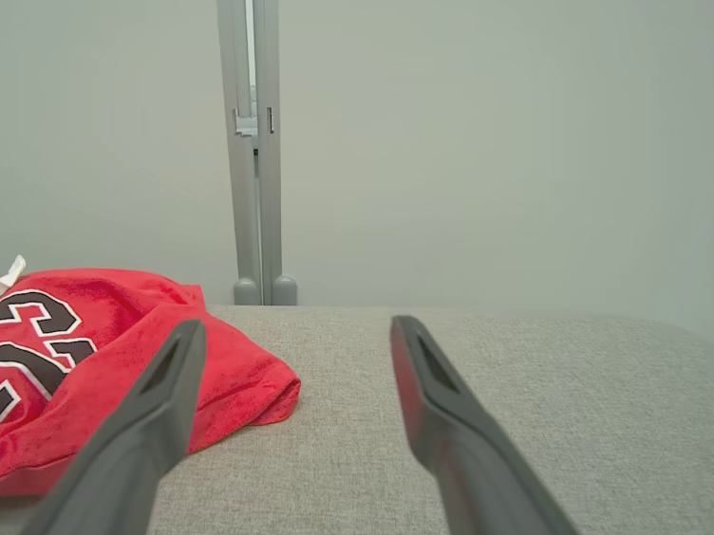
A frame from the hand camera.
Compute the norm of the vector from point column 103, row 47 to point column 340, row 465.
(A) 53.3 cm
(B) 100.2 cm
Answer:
A
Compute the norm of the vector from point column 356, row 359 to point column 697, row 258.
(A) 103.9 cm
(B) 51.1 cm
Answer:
B
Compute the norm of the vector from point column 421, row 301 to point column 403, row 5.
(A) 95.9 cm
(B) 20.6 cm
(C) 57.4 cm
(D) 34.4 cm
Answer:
D
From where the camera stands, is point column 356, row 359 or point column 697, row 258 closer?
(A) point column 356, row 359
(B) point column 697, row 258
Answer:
A
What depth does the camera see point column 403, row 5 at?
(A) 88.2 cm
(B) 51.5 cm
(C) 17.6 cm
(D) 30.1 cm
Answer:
B
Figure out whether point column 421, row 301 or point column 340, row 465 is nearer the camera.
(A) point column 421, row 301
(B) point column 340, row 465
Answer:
B
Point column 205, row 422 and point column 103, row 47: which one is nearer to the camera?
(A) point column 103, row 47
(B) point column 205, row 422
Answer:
B
